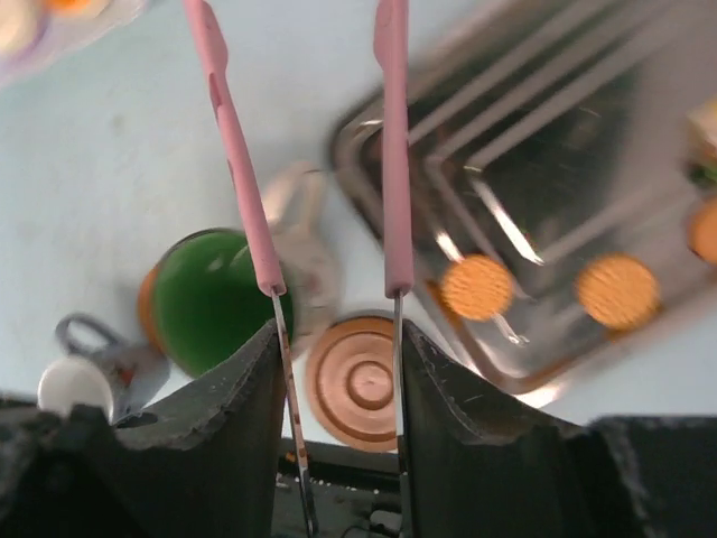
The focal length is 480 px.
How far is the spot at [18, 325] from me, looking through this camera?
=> It's roughly 46.0cm from the lens.
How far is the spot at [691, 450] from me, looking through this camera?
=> It's roughly 3.3cm from the lens.
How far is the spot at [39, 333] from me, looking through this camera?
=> It's roughly 45.6cm from the lens.
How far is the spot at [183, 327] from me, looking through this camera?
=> It's roughly 30.8cm from the lens.
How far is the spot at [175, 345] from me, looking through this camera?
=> It's roughly 30.2cm from the lens.
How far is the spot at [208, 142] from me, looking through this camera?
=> It's roughly 39.9cm from the lens.
